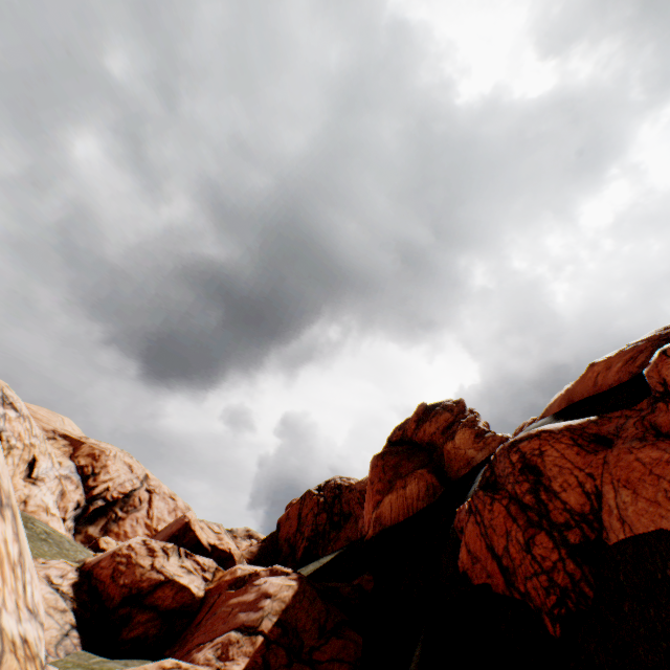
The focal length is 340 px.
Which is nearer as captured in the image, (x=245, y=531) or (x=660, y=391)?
(x=660, y=391)

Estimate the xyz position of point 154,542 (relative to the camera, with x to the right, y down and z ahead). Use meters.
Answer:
(-10.06, 11.57, 18.66)

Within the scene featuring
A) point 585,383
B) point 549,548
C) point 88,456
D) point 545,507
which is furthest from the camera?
point 88,456

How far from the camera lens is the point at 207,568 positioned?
18.9m

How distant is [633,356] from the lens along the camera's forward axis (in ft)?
38.4

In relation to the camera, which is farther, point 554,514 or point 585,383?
point 585,383

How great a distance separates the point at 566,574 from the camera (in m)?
7.63

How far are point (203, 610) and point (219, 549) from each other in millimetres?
6140

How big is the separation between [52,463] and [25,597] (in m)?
58.8

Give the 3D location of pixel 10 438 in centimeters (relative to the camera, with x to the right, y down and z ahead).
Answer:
(-3606, 1148, 3728)

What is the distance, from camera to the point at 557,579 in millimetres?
7656

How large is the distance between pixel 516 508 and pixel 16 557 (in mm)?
10709

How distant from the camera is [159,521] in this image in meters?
59.9

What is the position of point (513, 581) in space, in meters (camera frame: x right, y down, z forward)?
(4.72, 6.52, 8.86)

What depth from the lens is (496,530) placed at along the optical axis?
32.0ft

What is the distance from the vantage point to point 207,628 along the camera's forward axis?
1389cm

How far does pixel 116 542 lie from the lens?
146ft

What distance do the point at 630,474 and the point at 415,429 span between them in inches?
798

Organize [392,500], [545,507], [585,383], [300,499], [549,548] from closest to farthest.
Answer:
1. [549,548]
2. [545,507]
3. [585,383]
4. [392,500]
5. [300,499]

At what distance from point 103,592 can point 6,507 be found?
17.4m

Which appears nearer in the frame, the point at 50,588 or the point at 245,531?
the point at 50,588

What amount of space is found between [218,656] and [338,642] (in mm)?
4227

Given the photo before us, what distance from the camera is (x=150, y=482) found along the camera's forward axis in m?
62.3
